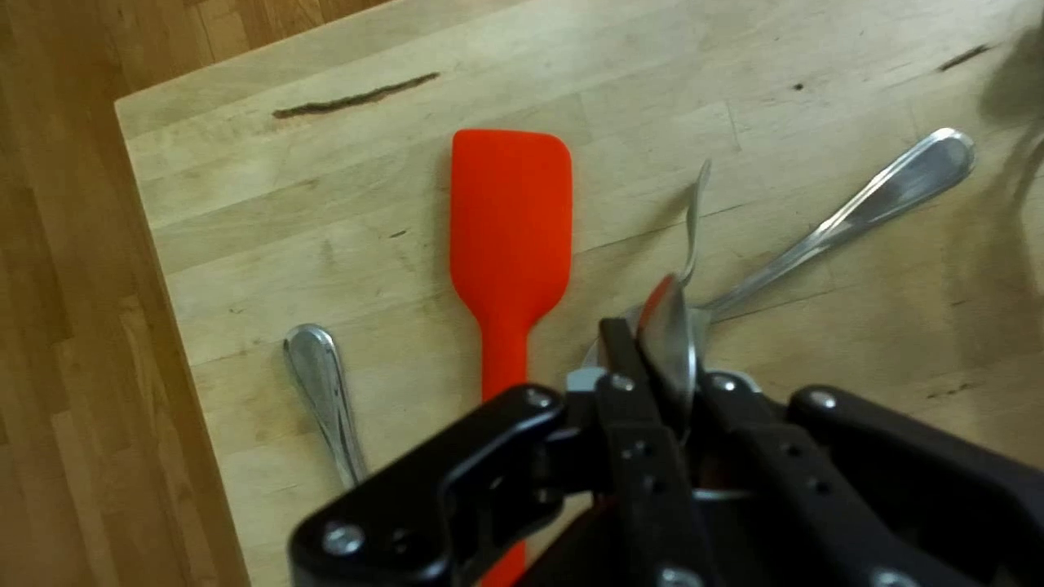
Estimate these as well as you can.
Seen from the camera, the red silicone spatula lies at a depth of 268 mm.
